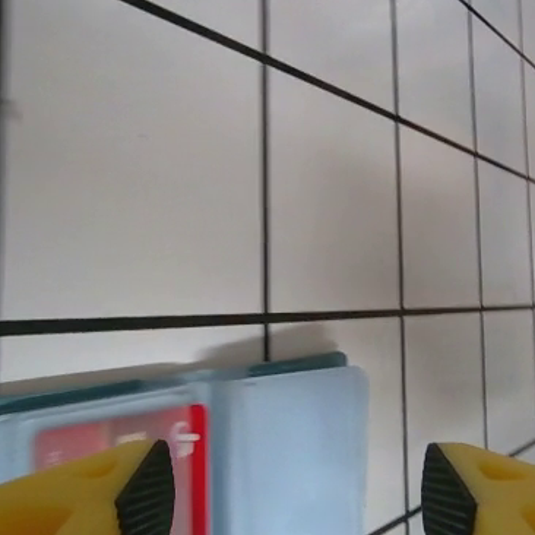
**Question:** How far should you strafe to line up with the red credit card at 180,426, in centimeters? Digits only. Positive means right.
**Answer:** -3.4

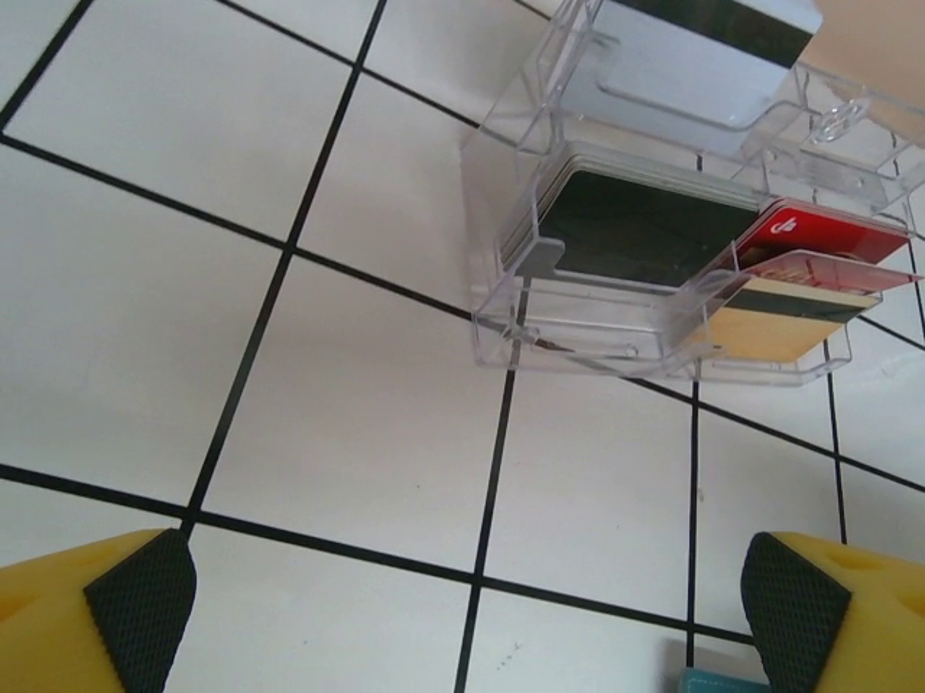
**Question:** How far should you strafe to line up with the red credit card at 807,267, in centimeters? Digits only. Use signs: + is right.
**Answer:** 14.4

